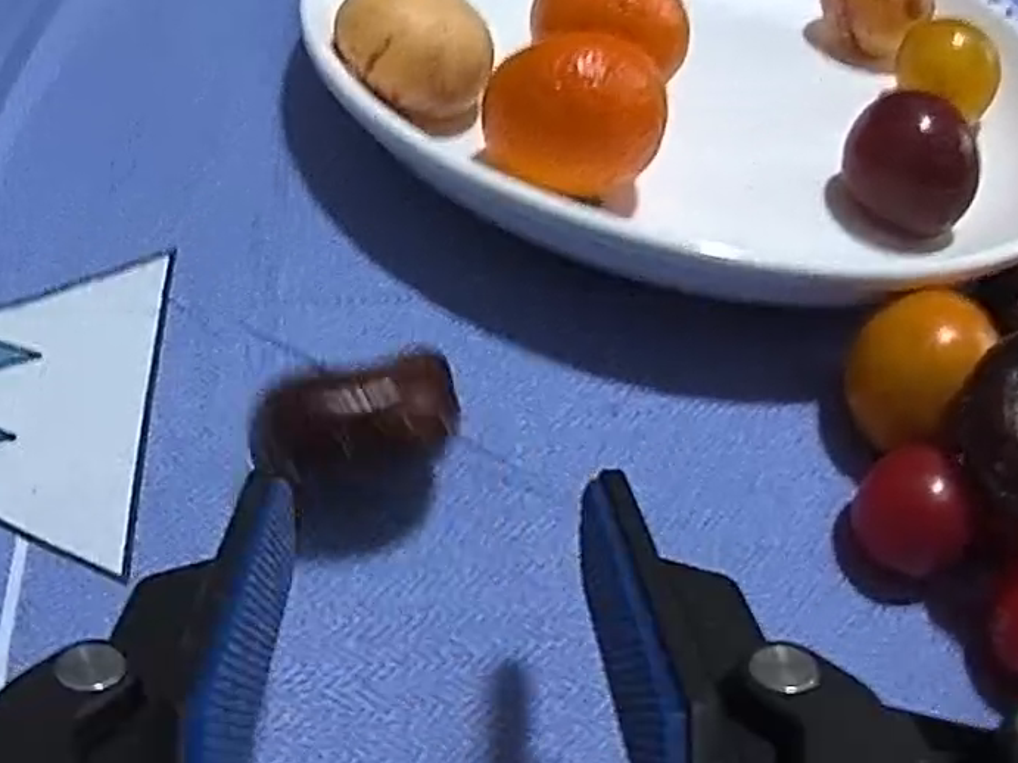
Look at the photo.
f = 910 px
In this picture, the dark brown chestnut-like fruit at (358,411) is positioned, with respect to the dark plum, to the left.
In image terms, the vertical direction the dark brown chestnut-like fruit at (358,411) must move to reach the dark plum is up.
